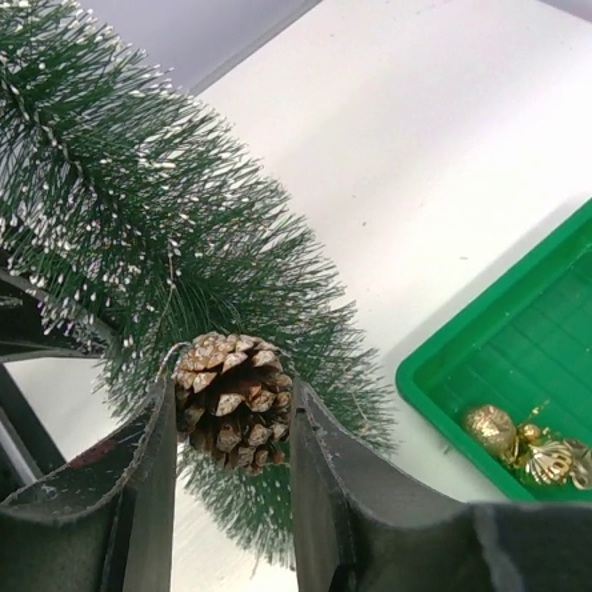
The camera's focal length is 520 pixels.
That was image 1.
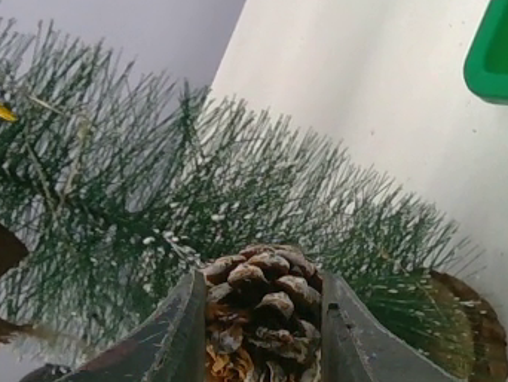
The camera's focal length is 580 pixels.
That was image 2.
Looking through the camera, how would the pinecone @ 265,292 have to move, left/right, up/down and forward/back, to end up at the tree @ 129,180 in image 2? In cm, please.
4.7 cm left / 2.9 cm up / 5.5 cm forward
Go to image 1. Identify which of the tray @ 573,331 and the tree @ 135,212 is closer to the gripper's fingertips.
the tree
